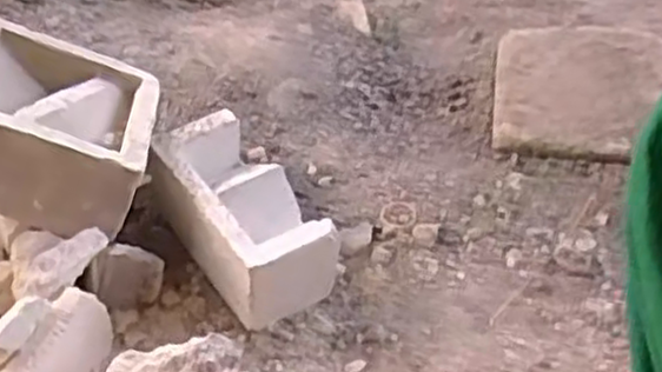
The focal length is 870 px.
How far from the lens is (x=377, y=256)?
89.2cm

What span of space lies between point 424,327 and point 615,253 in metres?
0.214

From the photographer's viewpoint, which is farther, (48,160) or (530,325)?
(530,325)

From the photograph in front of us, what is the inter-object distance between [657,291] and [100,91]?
61.6 centimetres

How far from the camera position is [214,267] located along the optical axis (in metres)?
0.833

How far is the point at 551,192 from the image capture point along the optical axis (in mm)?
948

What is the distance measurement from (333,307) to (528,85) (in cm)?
35.0

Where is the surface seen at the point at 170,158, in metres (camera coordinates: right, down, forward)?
(-0.160, -0.028, 0.858)

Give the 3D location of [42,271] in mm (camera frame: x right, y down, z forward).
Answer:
(-252, 75, 743)

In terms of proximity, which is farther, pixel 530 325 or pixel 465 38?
pixel 465 38

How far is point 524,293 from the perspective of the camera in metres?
0.874

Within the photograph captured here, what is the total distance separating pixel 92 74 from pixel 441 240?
40.4 cm

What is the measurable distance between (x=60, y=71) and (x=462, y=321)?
0.482 metres

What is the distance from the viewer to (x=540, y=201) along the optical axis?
0.944m

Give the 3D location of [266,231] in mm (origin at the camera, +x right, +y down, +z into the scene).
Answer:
(-63, 44, 842)

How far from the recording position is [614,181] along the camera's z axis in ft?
3.122

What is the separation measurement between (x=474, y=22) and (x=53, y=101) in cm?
59.8

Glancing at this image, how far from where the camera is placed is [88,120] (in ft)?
2.714

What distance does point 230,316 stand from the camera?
2.777ft

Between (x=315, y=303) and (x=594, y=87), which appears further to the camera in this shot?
(x=594, y=87)

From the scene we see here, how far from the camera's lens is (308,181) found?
96.4 centimetres

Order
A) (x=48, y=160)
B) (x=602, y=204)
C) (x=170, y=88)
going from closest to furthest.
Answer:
(x=48, y=160), (x=602, y=204), (x=170, y=88)

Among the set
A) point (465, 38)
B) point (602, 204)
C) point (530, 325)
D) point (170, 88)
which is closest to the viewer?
point (530, 325)
